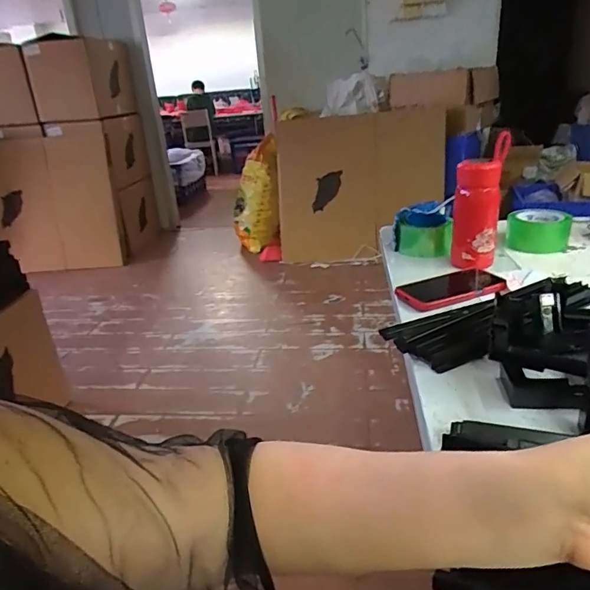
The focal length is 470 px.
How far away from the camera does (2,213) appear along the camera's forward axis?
2.49 meters

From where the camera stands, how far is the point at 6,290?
1.43 m

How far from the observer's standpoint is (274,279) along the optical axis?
2673 millimetres

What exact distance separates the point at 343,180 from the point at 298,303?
813 mm

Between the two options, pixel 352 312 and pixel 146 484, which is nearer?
pixel 146 484

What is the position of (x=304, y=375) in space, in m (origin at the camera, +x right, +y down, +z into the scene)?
(0.037, 0.329, 1.932)

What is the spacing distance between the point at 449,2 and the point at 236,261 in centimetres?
180.5

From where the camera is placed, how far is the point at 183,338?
2097 millimetres

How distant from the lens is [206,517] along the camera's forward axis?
0.958 ft

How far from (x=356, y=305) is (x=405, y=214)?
142.3 centimetres

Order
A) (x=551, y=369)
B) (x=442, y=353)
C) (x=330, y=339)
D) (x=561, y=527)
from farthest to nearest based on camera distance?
(x=330, y=339) > (x=442, y=353) > (x=551, y=369) > (x=561, y=527)

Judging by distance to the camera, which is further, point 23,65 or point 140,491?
point 23,65

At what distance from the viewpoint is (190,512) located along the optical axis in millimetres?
281

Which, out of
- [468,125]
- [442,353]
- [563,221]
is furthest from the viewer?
[468,125]

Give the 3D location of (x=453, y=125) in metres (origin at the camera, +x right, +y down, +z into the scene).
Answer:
(0.820, -0.879, 2.449)

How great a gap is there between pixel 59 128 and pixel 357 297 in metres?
1.70

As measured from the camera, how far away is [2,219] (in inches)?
99.25

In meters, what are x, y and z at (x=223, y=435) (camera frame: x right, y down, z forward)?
(-0.055, 0.108, 0.363)

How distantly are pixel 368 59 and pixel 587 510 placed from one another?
263.6cm

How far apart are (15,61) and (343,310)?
6.149 ft

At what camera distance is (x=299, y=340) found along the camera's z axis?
6.751 feet

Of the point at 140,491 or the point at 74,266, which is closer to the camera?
the point at 140,491

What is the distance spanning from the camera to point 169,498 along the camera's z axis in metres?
0.27
